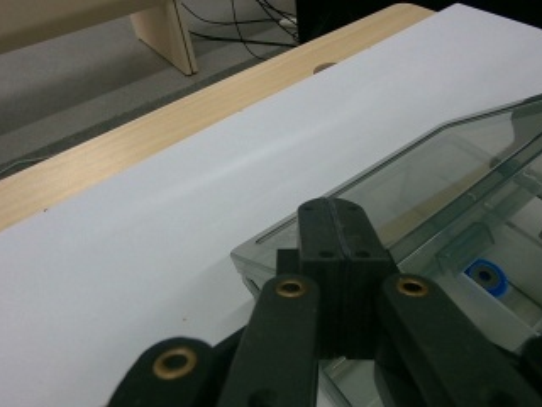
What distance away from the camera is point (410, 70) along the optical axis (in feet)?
1.37

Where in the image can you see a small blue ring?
(488, 277)

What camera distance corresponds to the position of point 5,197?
0.36 m

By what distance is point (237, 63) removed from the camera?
1731 millimetres

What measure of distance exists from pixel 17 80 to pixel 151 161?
185.4 centimetres

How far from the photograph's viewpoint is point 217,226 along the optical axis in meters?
0.29

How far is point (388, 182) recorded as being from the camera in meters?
0.26

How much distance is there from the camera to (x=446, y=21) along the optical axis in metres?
0.50

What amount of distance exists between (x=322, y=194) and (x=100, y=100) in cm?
157.9

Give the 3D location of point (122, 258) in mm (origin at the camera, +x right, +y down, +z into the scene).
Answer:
(-107, 40, 274)

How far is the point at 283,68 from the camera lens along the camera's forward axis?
1.558ft

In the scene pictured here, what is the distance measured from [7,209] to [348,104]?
1.106 feet

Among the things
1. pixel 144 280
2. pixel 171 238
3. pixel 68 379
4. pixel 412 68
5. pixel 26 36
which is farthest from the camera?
pixel 26 36

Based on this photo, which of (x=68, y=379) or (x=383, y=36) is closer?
(x=68, y=379)

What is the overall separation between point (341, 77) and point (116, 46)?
188.3 cm

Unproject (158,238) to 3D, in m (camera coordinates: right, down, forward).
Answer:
(-0.084, 0.026, 0.284)

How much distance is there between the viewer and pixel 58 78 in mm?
1761

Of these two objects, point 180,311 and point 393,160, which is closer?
point 180,311
